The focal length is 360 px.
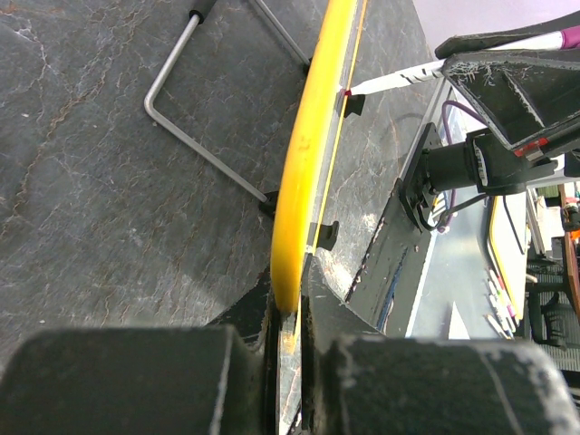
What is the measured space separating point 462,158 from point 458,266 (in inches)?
8.41

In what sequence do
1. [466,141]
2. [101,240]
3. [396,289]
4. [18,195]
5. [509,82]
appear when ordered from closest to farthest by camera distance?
[18,195], [101,240], [509,82], [396,289], [466,141]

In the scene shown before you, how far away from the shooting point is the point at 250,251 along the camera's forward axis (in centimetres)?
25.1

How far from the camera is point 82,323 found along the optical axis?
6.51 inches

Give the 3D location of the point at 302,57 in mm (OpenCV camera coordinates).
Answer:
(6, -150, 331)

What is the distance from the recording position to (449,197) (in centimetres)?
60.1

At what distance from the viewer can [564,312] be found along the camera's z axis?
3.33 m

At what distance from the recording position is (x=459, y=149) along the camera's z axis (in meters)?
0.48

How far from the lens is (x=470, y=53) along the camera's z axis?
0.20 metres

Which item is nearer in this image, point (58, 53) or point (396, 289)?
point (58, 53)

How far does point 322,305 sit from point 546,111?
0.22 metres

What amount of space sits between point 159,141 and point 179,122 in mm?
21

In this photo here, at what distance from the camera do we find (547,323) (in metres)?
3.40

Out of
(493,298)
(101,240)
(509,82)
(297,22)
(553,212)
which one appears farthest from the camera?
(553,212)

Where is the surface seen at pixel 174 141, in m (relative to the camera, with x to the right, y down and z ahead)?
(-0.074, -0.047, 0.216)

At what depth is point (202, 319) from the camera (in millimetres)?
215

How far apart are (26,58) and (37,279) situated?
0.334ft

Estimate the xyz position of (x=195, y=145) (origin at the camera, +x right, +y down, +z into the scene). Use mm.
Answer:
(-64, -47, 227)

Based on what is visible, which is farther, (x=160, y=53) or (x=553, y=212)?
(x=553, y=212)

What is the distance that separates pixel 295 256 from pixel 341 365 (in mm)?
56

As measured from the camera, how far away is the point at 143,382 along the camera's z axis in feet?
0.10

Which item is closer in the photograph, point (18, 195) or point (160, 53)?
point (18, 195)

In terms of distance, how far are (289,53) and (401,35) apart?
0.32 m
